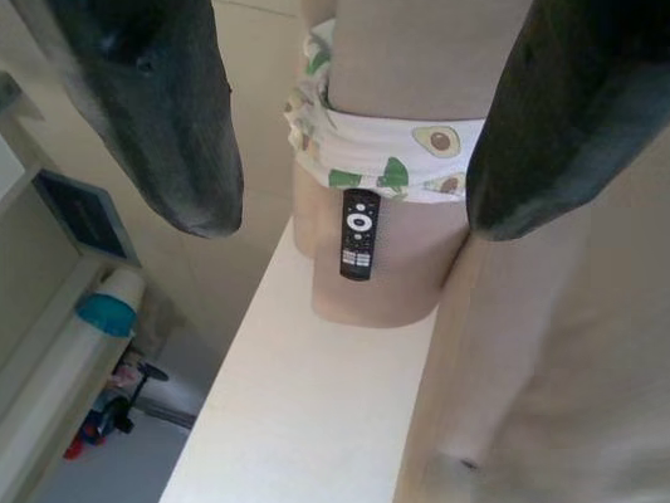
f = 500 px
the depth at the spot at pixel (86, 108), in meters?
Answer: 0.069 m
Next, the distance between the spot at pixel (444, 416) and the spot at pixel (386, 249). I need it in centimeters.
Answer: 22.7 cm
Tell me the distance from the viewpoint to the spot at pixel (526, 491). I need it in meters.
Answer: 0.560 m
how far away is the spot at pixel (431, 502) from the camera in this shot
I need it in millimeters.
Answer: 563 mm
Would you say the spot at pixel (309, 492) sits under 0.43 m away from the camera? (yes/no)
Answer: no
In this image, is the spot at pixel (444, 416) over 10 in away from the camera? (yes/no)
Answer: yes
